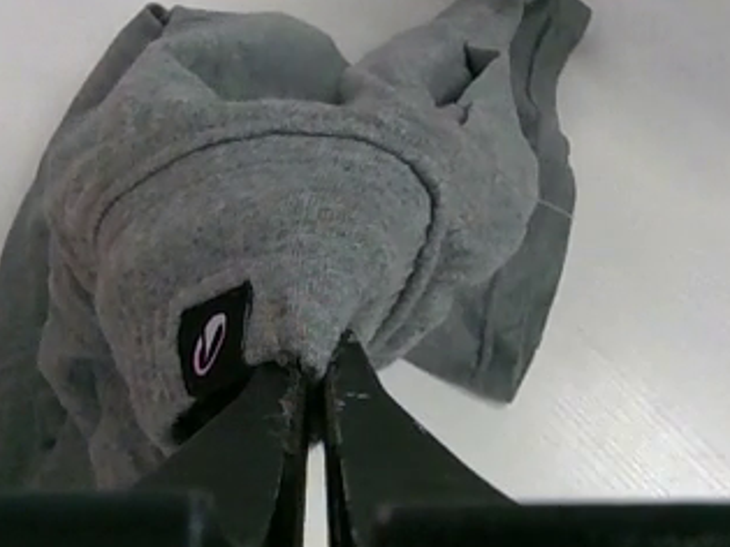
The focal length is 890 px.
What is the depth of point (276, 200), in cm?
16.0
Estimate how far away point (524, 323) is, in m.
0.428
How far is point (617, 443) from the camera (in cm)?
42.2
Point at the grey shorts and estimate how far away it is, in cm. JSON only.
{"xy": [272, 195], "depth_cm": 16.1}
